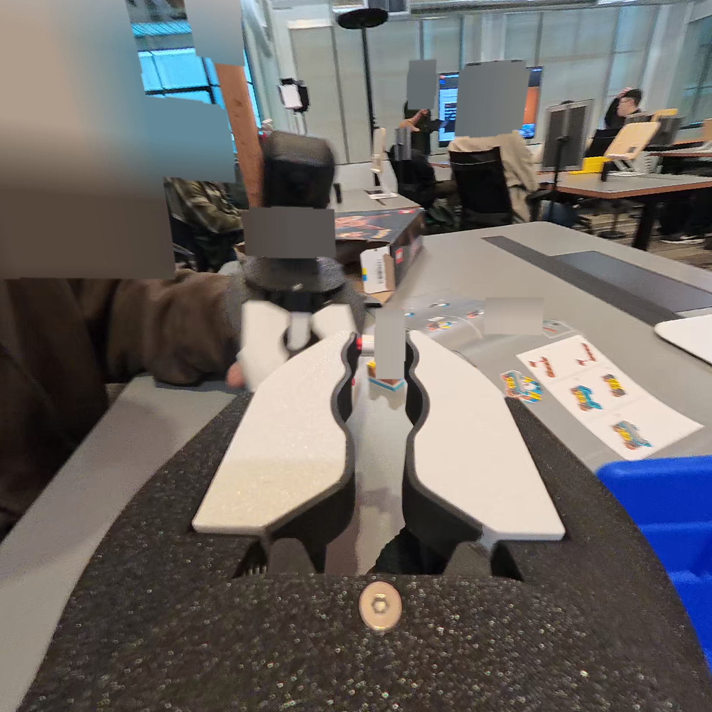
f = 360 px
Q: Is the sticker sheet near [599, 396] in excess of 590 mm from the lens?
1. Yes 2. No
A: 2
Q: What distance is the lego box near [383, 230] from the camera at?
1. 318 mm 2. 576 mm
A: 2
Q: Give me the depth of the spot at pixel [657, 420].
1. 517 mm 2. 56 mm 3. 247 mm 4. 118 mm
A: 3
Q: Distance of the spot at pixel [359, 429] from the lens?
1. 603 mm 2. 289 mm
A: 2
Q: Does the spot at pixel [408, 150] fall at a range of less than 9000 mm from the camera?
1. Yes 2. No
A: 1
